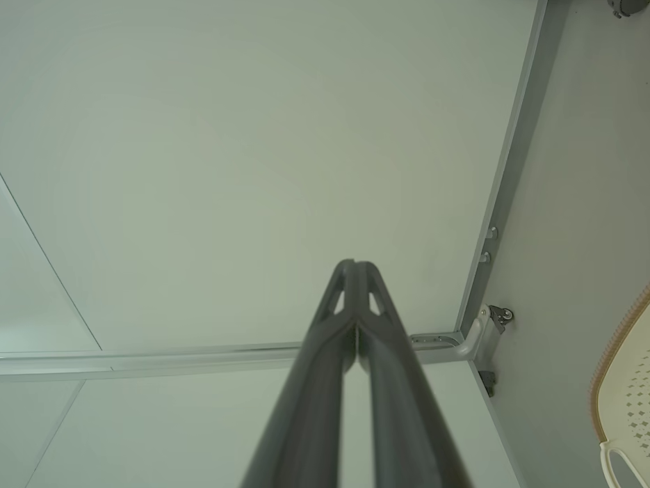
Input: Could you figure out which of pixel (0, 262) and pixel (63, 135) is farther away?
Output: Pixel (0, 262)
Input: Could you figure out which of pixel (49, 23) and pixel (495, 179) is farther away?
Output: Pixel (495, 179)
Input: Can you tell how far pixel (544, 336) is from the camera (centimeters)?
Output: 76.6 cm
Input: Camera distance of pixel (175, 173) (centimeters)?
Output: 79.6 cm
